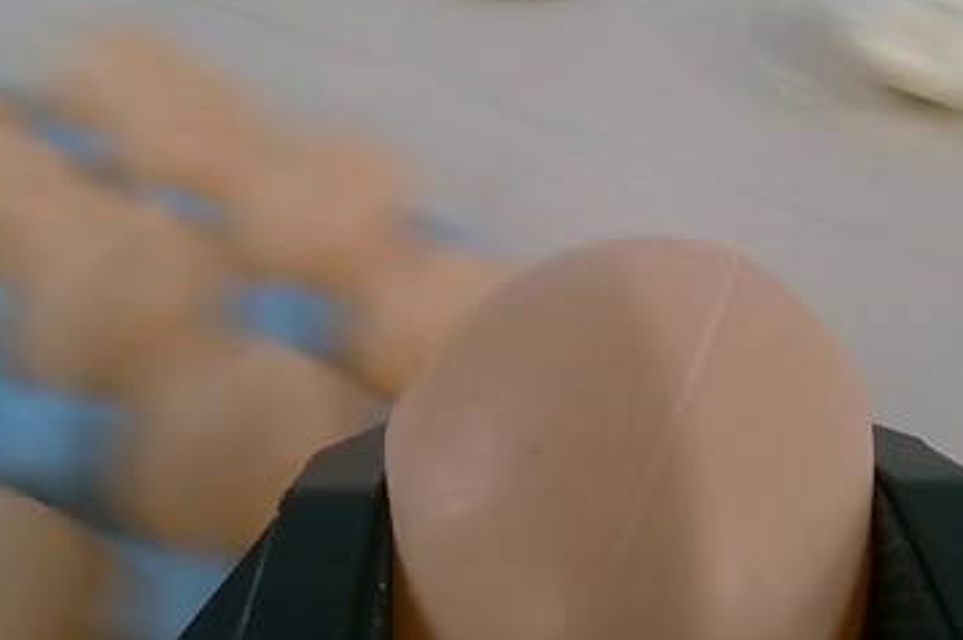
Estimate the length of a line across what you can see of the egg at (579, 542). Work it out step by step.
Real size ≈ 3.3 cm
Opposite edges: (396, 551), (866, 528)
Size in the image = √((866 - 396)² + (551 - 528)²) = 471 px
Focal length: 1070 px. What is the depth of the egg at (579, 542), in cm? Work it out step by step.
Distance from the camera = focal length × real size / size in the image = 1070 × 3.3 / 471 = 7.5 cm
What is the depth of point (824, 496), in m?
0.074
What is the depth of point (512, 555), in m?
0.069
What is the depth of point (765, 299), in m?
0.081
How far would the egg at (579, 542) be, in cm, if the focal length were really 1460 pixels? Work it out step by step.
Distance from the camera = focal length × real size / size in the image = 1460 × 3.3 / 471 = 10.2 cm
